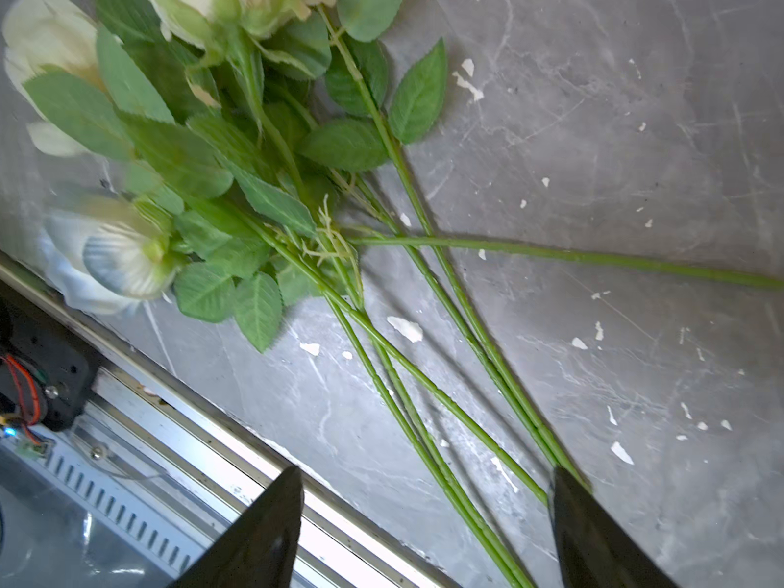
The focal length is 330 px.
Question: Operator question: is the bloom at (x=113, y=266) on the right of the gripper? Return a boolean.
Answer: False

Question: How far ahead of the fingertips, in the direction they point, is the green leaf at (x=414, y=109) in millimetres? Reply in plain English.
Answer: 157 millimetres along the approach axis.

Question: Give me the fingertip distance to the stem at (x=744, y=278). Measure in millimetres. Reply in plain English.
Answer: 219 millimetres away.

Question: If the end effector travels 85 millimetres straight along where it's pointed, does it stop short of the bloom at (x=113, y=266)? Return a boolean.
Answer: True

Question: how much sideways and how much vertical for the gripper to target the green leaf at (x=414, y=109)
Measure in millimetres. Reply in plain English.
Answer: The move is 5 millimetres to the left and 93 millimetres up.

